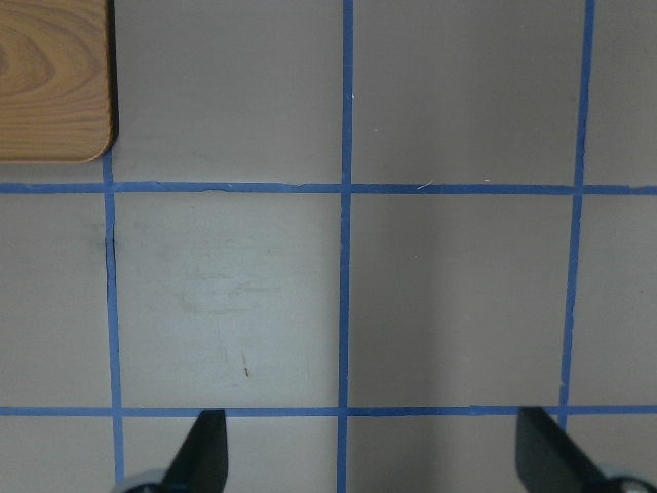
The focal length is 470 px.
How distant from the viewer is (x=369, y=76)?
47.5 centimetres

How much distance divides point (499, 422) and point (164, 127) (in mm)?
470

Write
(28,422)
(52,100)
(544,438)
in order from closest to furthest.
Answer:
(544,438)
(52,100)
(28,422)

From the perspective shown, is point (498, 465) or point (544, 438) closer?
point (544, 438)

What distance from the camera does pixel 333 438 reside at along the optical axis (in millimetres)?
515

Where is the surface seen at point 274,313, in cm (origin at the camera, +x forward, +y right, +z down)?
(49.9, -6.1, 7.2)

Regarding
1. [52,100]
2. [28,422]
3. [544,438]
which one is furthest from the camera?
[28,422]

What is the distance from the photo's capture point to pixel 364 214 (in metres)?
0.490

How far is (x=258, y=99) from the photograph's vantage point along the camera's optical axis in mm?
475

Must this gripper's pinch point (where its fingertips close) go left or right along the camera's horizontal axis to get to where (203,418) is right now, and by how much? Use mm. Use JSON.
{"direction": "left", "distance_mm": 49}

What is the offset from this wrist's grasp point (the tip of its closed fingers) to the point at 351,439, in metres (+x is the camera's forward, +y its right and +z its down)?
(0.356, 0.008, 0.152)

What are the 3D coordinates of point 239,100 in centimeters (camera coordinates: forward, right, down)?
(47.4, -9.3, -14.5)

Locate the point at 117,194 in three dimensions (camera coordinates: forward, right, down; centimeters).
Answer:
(48.2, -21.9, -5.2)

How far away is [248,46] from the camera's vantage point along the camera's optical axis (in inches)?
18.47

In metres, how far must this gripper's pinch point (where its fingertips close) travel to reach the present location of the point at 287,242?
0.341

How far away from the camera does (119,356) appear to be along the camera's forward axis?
50.0 cm

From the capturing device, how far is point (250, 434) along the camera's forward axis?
1.683 ft

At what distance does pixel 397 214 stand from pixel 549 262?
16.9 centimetres

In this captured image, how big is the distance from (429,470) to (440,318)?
0.172 meters

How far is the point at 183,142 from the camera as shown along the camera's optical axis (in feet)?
1.567

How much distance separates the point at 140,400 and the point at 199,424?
1.391 ft

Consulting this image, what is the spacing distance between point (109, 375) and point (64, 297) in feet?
0.309

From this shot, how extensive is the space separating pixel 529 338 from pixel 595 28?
32.4 cm

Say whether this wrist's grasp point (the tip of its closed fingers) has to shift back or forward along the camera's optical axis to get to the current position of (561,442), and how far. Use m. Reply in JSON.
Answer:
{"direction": "back", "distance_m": 0.039}

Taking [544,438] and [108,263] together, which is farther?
[108,263]

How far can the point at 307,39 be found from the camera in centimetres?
47.0
